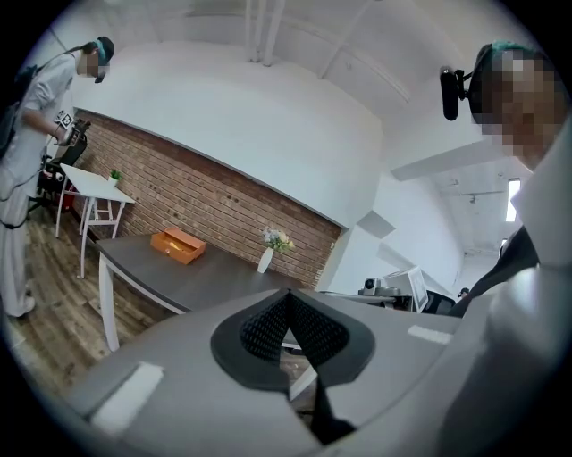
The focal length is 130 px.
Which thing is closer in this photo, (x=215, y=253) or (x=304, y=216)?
(x=215, y=253)

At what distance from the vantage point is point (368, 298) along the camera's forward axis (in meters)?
0.178

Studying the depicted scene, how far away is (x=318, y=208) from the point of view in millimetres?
1163

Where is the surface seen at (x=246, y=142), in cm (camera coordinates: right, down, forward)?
(-33.9, -71.3, 99.8)

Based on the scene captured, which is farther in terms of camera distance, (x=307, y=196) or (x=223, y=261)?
(x=307, y=196)

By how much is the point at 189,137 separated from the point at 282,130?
819 mm

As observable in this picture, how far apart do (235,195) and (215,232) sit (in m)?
0.372

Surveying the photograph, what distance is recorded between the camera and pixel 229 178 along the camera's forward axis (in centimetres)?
110.6

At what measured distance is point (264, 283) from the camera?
2.809 ft

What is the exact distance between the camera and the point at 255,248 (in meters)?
1.185

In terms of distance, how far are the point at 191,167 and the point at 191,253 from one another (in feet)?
2.854

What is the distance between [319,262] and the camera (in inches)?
52.77

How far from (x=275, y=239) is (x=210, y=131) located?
1.078 m

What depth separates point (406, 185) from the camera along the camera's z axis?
128.1 centimetres

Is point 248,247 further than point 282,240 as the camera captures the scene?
Yes

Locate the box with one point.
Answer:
(177, 246)

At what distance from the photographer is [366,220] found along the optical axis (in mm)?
1151

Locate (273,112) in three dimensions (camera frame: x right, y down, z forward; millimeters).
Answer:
(-128, -1071, 1036)
